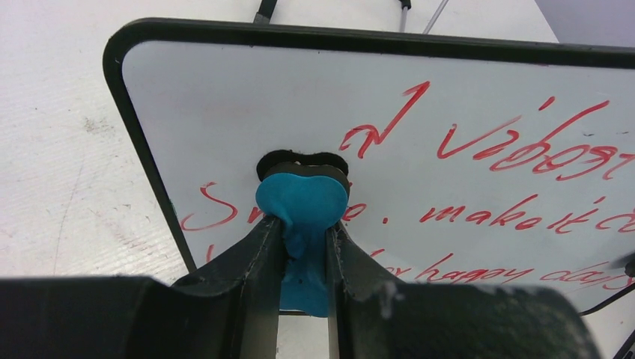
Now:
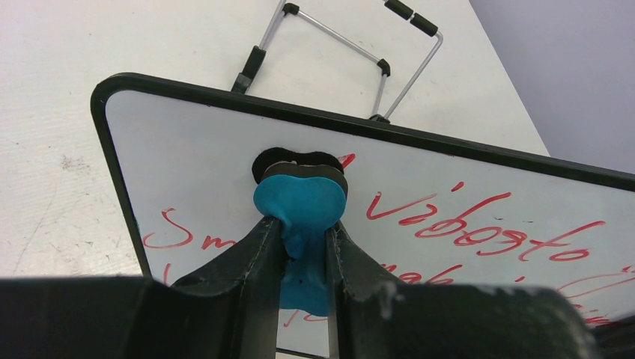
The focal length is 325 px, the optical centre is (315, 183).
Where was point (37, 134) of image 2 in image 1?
[55, 98]
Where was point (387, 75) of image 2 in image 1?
[408, 7]
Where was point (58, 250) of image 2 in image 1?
[97, 215]
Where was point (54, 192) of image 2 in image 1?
[83, 157]
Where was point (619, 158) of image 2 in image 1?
out of view
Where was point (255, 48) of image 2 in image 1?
out of view
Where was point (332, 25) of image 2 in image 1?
out of view
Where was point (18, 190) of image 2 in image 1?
[46, 157]
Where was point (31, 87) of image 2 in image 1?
[39, 47]
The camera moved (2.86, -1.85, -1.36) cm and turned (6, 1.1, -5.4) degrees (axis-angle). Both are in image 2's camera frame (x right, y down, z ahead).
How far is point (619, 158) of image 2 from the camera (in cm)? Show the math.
Match in image 1: out of view, so can't triangulate
Depth by eye ≈ 48.2 cm
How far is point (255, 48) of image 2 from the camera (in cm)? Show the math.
Match in image 1: out of view, so can't triangulate
Depth by eye ≈ 31.6 cm
